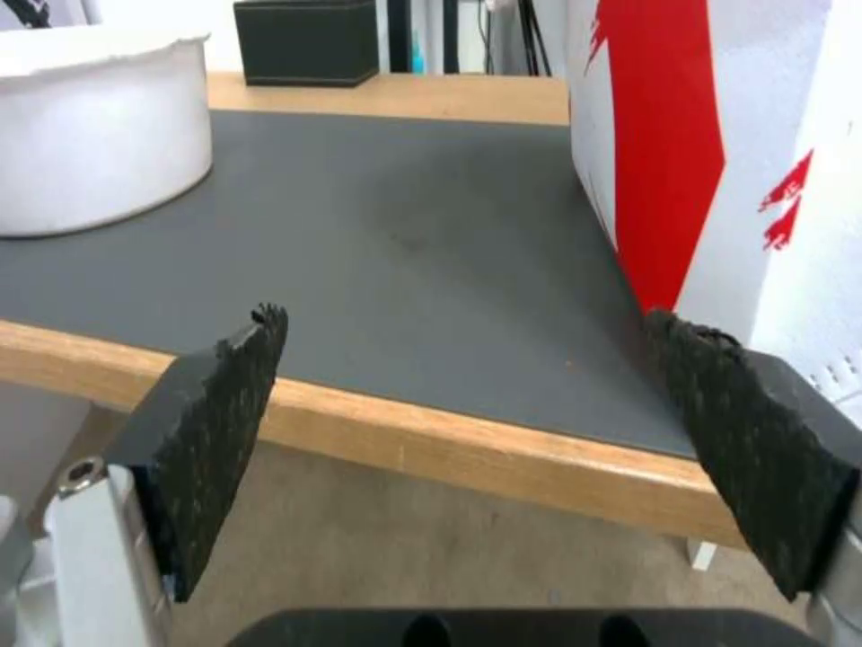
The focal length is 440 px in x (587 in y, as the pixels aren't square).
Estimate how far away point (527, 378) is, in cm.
21.5
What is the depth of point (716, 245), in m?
0.16
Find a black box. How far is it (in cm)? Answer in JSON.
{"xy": [294, 41], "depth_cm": 69.1}
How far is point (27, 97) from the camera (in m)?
0.28
